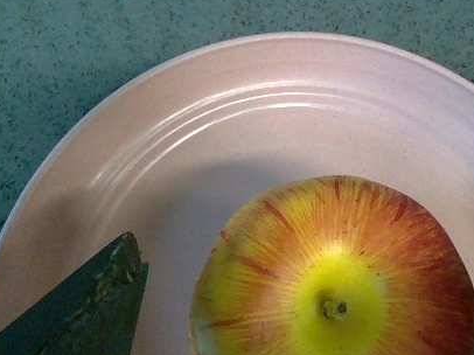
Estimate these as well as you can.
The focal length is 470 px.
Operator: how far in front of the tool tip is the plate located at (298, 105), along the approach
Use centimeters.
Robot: 9.7
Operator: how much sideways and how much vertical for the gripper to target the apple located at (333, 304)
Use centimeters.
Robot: right 0.1; down 1.2
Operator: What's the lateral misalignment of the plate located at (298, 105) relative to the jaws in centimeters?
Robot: left 0.4
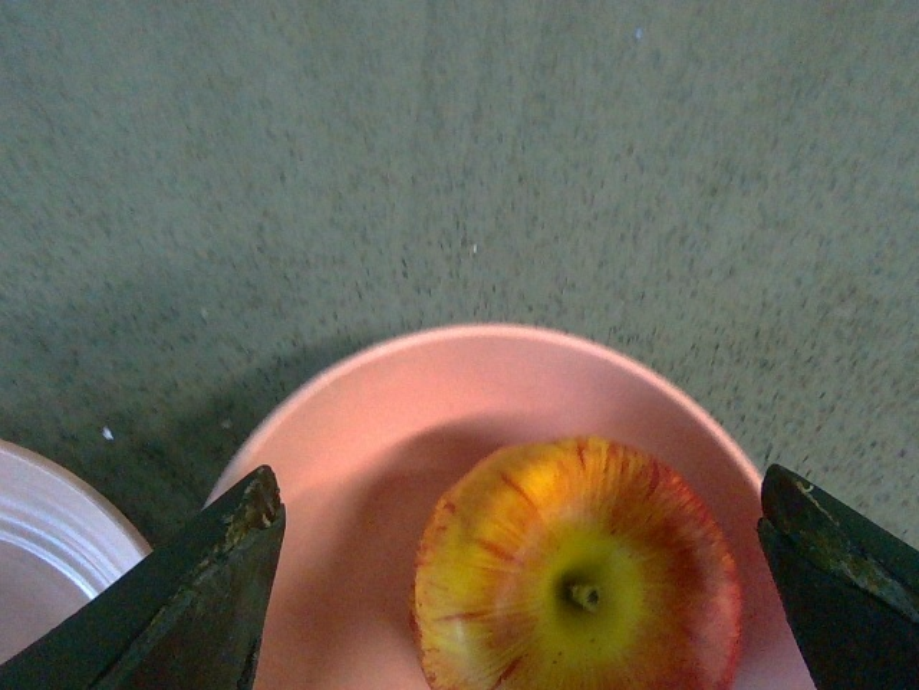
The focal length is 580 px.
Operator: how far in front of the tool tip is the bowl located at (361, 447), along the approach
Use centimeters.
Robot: 3.9
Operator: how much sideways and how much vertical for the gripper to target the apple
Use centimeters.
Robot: right 1.4; down 2.3
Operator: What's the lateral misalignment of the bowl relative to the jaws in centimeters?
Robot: left 3.4
